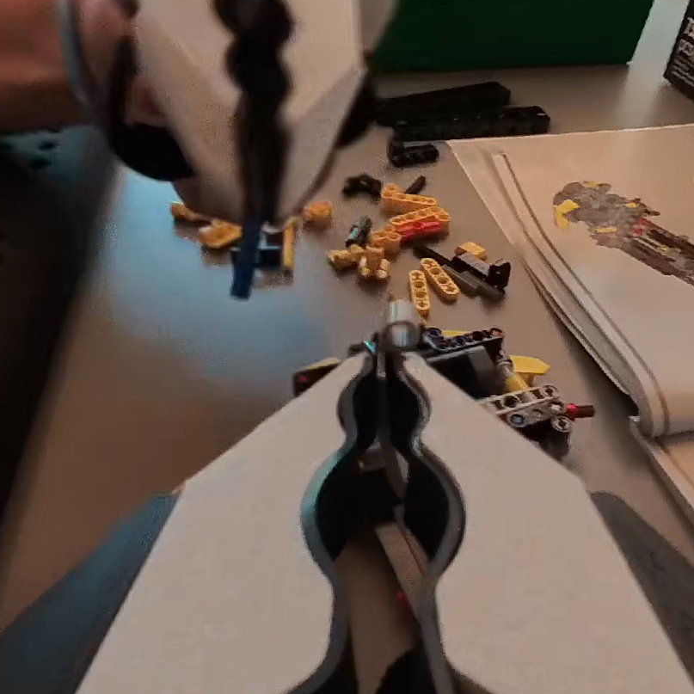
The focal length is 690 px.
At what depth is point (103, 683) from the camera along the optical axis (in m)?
0.068

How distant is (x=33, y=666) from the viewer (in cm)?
7.0

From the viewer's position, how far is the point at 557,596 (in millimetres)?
75

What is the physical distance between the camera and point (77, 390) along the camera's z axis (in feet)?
0.942

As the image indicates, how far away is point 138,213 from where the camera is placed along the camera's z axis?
395 mm

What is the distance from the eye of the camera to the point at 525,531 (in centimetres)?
8.6

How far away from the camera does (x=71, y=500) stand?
0.797ft

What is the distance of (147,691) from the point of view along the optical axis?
6.7 cm
